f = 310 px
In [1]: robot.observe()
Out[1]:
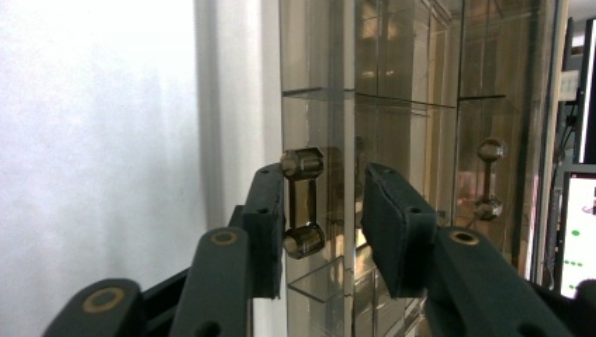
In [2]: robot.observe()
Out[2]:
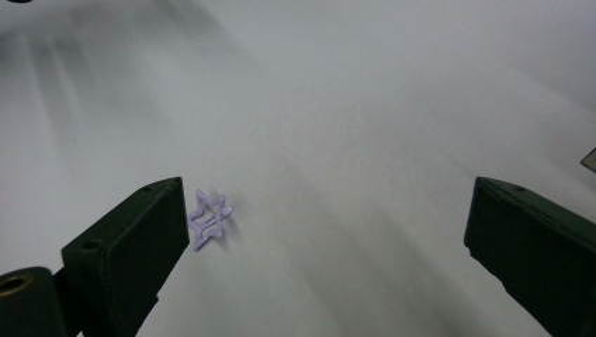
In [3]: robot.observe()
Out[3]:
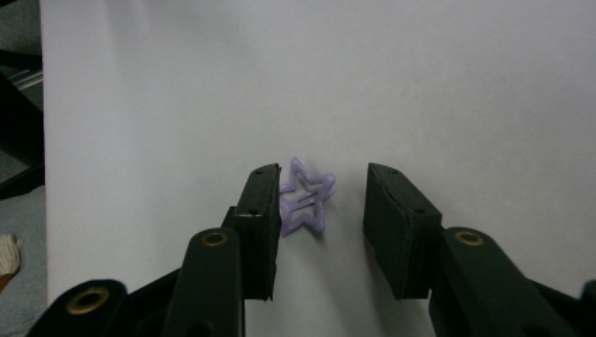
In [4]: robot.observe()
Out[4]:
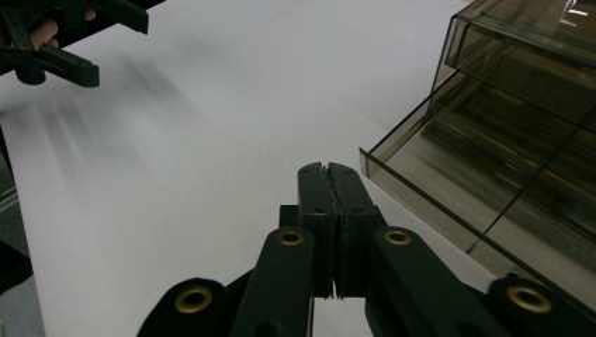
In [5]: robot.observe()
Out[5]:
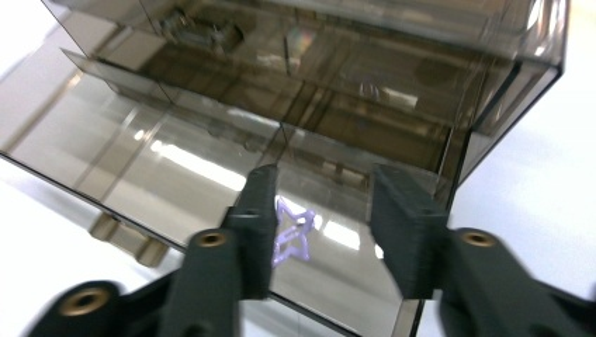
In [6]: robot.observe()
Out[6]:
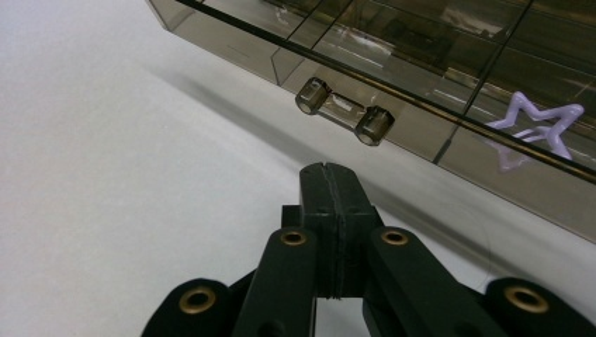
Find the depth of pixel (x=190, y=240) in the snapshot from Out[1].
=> 0.117 meters.
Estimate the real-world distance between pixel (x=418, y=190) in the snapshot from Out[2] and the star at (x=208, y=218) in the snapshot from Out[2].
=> 0.103 meters.
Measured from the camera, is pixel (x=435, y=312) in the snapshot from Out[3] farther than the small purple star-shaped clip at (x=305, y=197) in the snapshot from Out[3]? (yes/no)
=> No.
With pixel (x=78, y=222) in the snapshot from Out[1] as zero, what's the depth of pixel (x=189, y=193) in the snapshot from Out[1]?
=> 0.027 meters.
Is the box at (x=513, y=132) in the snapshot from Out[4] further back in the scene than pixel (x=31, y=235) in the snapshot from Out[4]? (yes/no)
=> No.
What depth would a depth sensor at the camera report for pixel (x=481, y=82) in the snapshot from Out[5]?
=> 0.089 meters.
